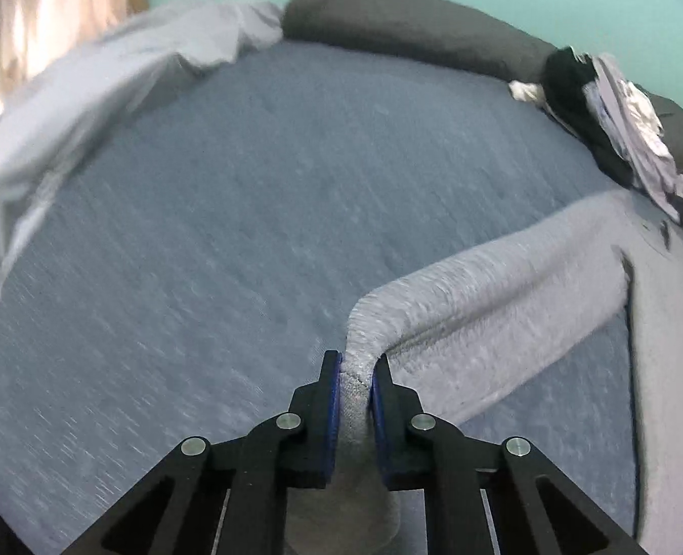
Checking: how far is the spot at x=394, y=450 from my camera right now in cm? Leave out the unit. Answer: 7.6
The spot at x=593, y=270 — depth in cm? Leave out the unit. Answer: 24.0
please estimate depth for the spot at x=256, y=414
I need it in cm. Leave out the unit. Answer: 17.9
